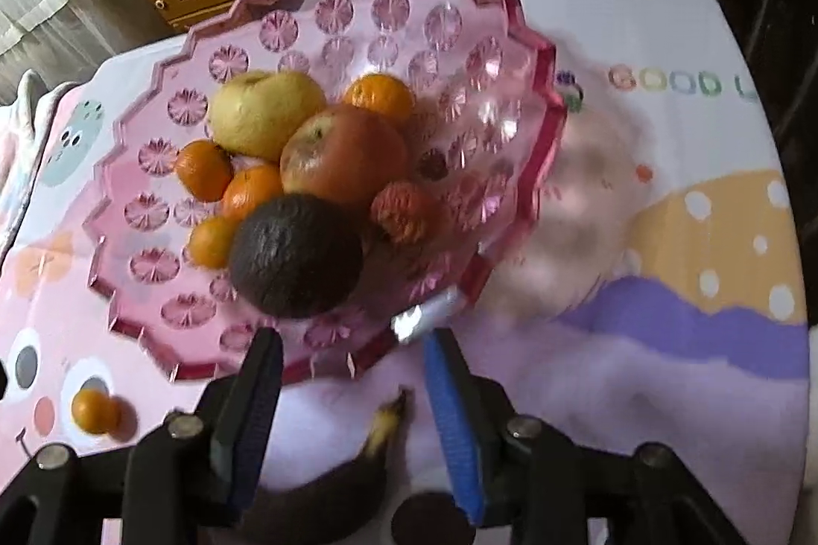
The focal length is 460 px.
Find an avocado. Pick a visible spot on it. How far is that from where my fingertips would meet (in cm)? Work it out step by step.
Where the fingertips would meet: pixel (356, 346), depth ~ 12.9 cm
Avocado: pixel (295, 261), depth ~ 17.5 cm
Ahead = object depth - fingertip depth = 17.5 - 12.9 = 4.6 cm
Right of the fingertips ~ -2.3 cm
Down from the fingertips ~ -2.1 cm
Distance = sqrt(ahead**2 + right**2 + down**2) = sqrt(4.6**2 + (-2.3)**2 + (-2.1)**2) = 5.6 cm
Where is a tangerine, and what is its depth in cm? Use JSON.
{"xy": [203, 170], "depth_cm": 25.9}
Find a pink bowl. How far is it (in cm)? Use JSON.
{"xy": [485, 130], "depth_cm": 21.8}
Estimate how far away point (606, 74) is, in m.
0.25
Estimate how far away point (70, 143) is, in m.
0.44
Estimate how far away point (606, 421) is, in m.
0.17
